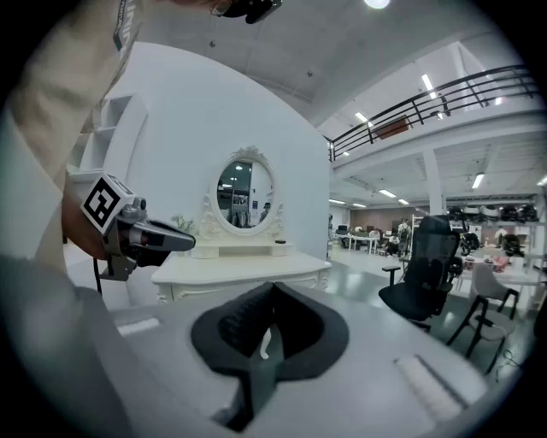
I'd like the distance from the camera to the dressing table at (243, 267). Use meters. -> 0.69
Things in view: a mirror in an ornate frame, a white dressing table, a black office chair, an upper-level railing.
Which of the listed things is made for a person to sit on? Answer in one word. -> Chair
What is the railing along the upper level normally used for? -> It keeps people from falling off the edge of the upper floor.
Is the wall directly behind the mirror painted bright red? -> No, it's a pale, whitish wall.
